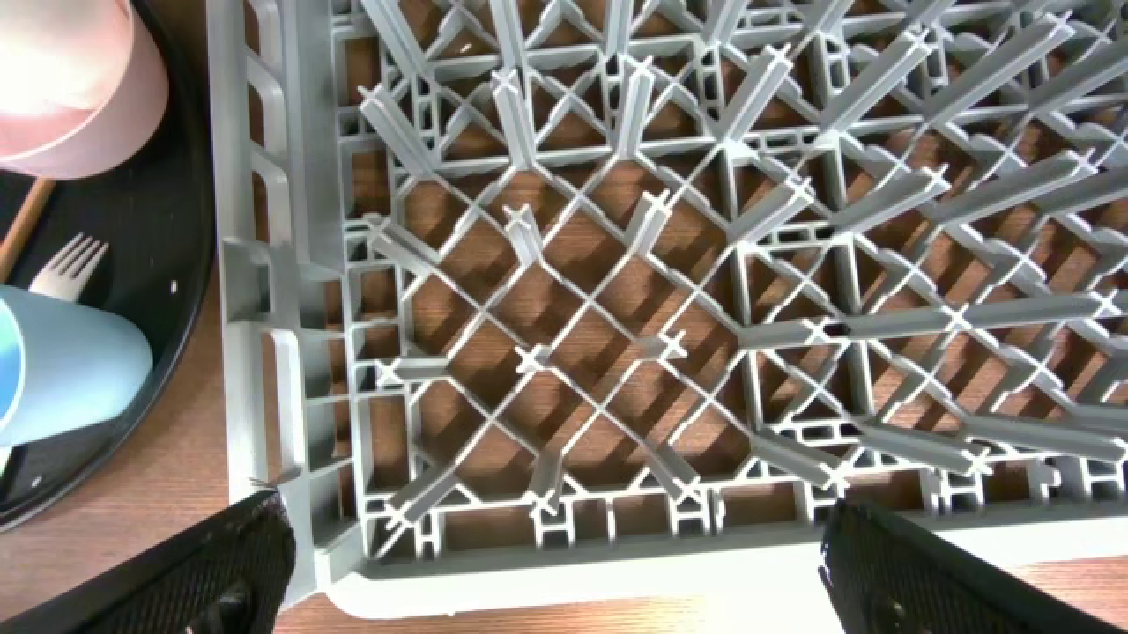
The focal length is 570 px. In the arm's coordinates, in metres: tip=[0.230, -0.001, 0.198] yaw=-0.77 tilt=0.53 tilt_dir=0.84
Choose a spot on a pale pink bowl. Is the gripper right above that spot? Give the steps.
Pale pink bowl: at (67, 143)
Spot straight below the gripper: (569, 421)
Gap right in the image ≈ -0.232 m
Gap up in the image ≈ 0.129 m
Image right, in the arm's axes = (cos(yaw), sin(yaw)) = (cos(-0.77), sin(-0.77)) = (0.718, -0.696)
Image up, in the arm's axes = (-sin(yaw), cos(yaw)) = (0.696, 0.718)
Move = gap right × image right + gap up × image up = -0.232 × (0.718, -0.696) + 0.129 × (0.696, 0.718) = (-0.077, 0.254) m
New position = tip + move = (0.230, -0.001) + (-0.077, 0.254) = (0.153, 0.253) m
Distance to move = √((-0.077)² + 0.254²) = 0.265 m
Lined up (within 0.02 m)? 0.265 ≥ 0.02, so no
